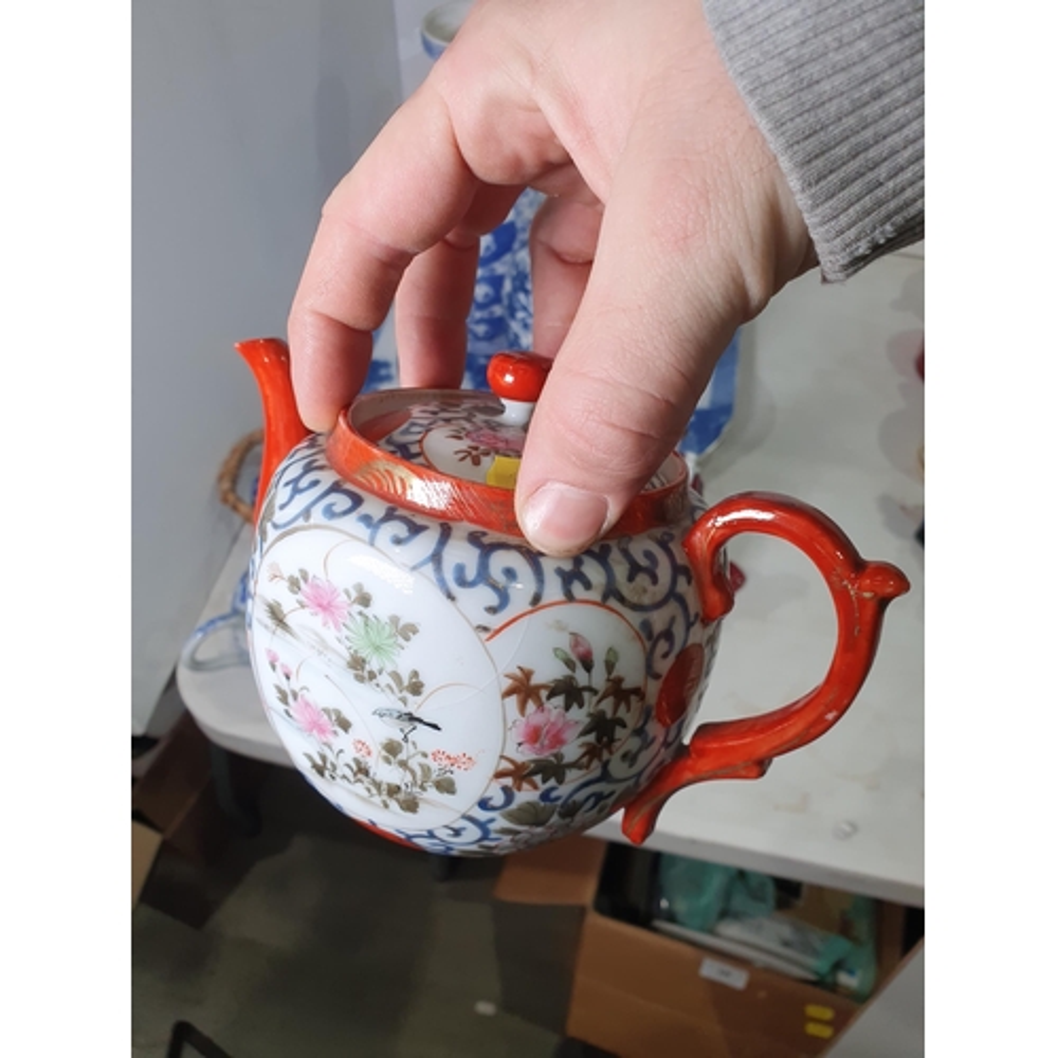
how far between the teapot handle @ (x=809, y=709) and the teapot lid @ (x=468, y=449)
10.6 centimeters

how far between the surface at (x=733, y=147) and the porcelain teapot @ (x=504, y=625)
11.8 centimeters

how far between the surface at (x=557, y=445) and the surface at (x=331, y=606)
6.8 centimeters

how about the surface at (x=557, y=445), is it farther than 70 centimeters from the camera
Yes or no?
no

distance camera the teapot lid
36.0 centimeters

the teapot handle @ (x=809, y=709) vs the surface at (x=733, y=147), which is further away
the teapot handle @ (x=809, y=709)

